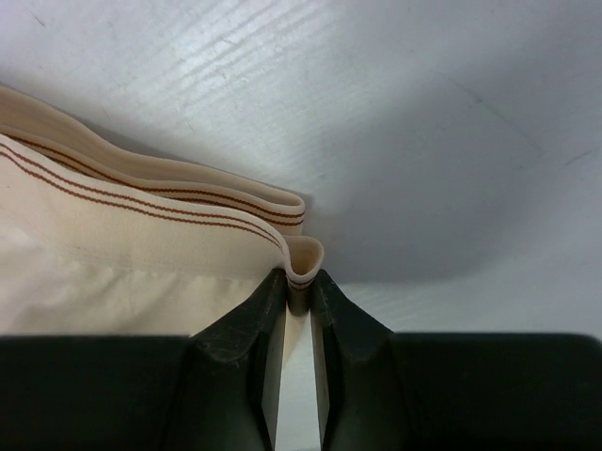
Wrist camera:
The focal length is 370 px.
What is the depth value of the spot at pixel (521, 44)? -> 103 millimetres.
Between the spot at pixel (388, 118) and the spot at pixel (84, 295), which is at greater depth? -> The spot at pixel (84, 295).
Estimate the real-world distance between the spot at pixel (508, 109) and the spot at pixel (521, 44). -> 18 millimetres.
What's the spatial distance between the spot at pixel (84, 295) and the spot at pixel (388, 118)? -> 151 millimetres.
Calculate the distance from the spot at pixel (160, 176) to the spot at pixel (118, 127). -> 22 millimetres.
